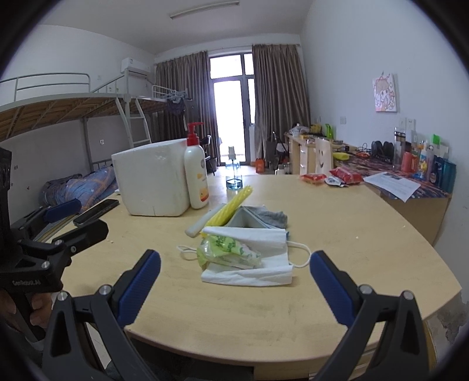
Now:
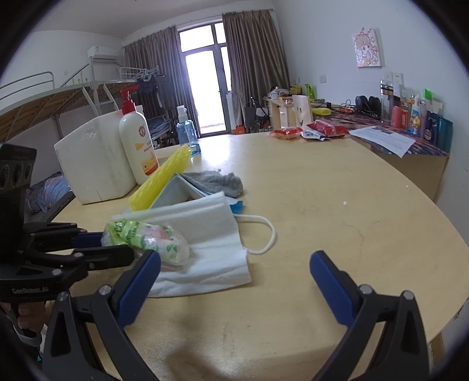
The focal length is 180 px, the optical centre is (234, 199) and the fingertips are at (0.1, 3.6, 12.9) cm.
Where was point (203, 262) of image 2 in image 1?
[264, 267]
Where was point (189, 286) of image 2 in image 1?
[252, 280]
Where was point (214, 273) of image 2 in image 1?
[269, 274]
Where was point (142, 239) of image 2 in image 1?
[240, 249]
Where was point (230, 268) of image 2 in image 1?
[281, 272]
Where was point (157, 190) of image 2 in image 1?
[229, 216]
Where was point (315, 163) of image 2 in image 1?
[336, 206]
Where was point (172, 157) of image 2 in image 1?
[241, 193]
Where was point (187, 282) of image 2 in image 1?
[251, 277]
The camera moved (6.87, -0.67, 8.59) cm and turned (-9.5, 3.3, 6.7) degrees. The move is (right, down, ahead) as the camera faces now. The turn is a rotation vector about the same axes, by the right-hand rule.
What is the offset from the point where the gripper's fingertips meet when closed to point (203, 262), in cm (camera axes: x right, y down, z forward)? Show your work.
Same point in image 1: (264, 267)
Lens distortion: too large to triangulate
Depth by eye ≈ 14.3 cm
Right of the camera ≈ -2.7 cm
Down from the camera ≈ 5.3 cm
From the fingertips = (right, down, depth) − fingertips = (-2.7, 5.3, 14.3) − (0.1, 3.6, 12.9) = (-2.8, 1.7, 1.4) cm
Would closing now pinch that exact spot? no
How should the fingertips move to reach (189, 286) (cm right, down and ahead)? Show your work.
Same point in image 1: (252, 280)
Lens distortion: too large to triangulate
Depth by eye ≈ 13.1 cm
Right of the camera ≈ -3.7 cm
Down from the camera ≈ 7.1 cm
From the fingertips = (right, down, depth) − fingertips = (-3.7, 7.1, 13.1) − (0.1, 3.6, 12.9) = (-3.8, 3.5, 0.2) cm
Would closing now pinch that exact spot? no
